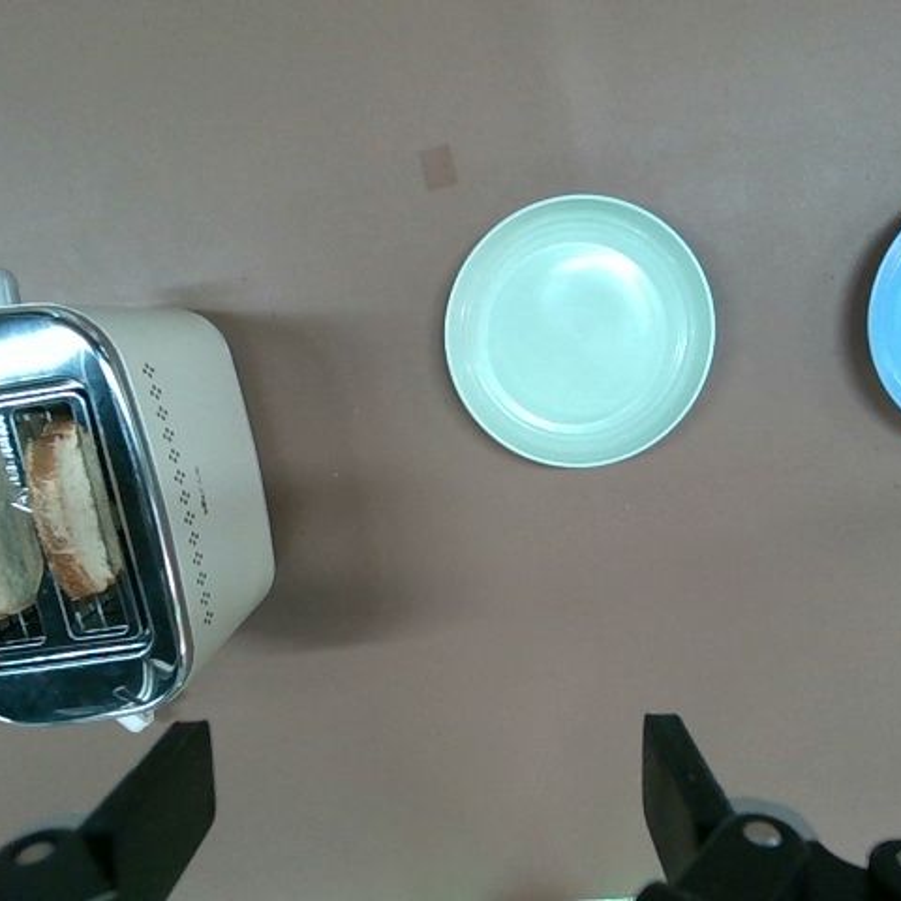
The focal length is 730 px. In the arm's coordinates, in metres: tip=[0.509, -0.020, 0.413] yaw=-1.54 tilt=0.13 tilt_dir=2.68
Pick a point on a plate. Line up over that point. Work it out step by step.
Plate: at (579, 327)
Spot straight below the gripper: (496, 435)
Error right in the image ≈ 0.063 m
Error up in the image ≈ 0.080 m
Image right, in the arm's axes = (cos(yaw), sin(yaw)) = (cos(-1.54), sin(-1.54)) = (0.031, -1.000)
Image up, in the arm's axes = (-sin(yaw), cos(yaw)) = (1.000, 0.031)
Move = error right × image right + error up × image up = 0.063 × (0.031, -1.000) + 0.080 × (1.000, 0.031) = (0.082, -0.061) m
Target = tip + move = (0.509, -0.020) + (0.082, -0.061) = (0.591, -0.081) m
Distance to move = √(0.082² + (-0.061)²) = 0.102 m
Lined up to begin with (within 0.02 m)? 0.102 ≥ 0.02, so no
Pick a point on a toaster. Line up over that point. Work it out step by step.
Toaster: at (8, 366)
Spot straight below the gripper: (496, 435)
Error right in the image ≈ -0.262 m
Error up in the image ≈ 0.070 m
Image right, in the arm's axes = (cos(yaw), sin(yaw)) = (cos(-1.54), sin(-1.54)) = (0.031, -1.000)
Image up, in the arm's axes = (-sin(yaw), cos(yaw)) = (1.000, 0.031)
Move = error right × image right + error up × image up = -0.262 × (0.031, -1.000) + 0.070 × (1.000, 0.031) = (0.062, 0.264) m
Target = tip + move = (0.509, -0.020) + (0.062, 0.264) = (0.571, 0.244) m
Distance to move = √(0.062² + 0.264²) = 0.271 m
Lined up to begin with (within 0.02 m)? 0.271 ≥ 0.02, so no
